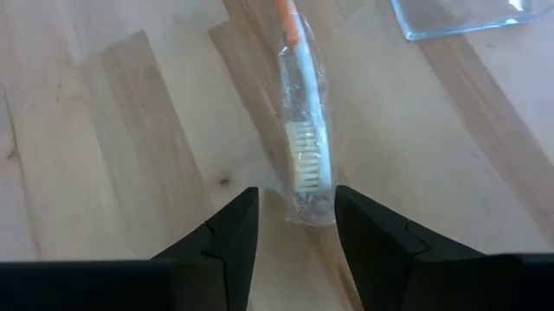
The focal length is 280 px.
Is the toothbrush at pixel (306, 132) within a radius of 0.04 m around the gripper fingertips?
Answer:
Yes.
